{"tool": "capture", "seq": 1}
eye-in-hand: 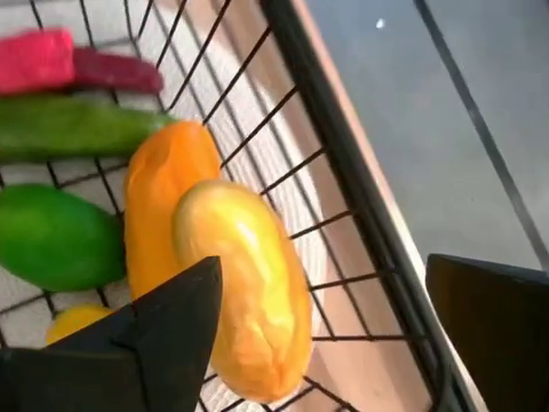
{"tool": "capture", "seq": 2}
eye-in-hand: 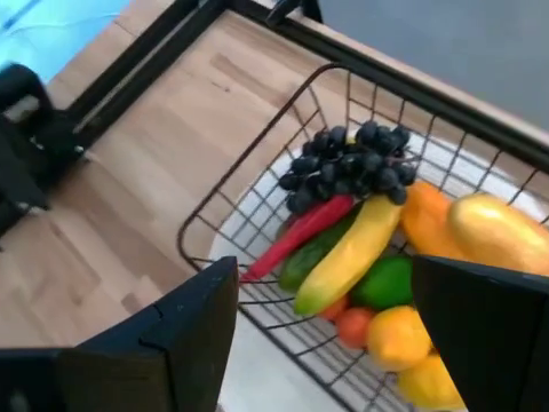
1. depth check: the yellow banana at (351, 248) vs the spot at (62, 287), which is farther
It would be the spot at (62, 287).
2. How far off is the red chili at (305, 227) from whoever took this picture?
About 36.1 cm from the camera.
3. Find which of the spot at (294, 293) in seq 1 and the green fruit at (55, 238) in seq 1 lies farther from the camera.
It would be the green fruit at (55, 238) in seq 1.
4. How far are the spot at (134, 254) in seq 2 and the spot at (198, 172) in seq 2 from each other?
12.9 cm
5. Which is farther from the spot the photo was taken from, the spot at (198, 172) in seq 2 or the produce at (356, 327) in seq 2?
That's the spot at (198, 172) in seq 2.
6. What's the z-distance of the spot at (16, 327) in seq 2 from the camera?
About 47.3 cm from the camera.
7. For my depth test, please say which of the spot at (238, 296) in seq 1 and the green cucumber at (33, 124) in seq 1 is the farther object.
The green cucumber at (33, 124) in seq 1, by depth.
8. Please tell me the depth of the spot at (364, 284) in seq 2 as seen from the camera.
Roughly 33.6 cm from the viewpoint.
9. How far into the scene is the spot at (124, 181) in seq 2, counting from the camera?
About 51.3 cm.
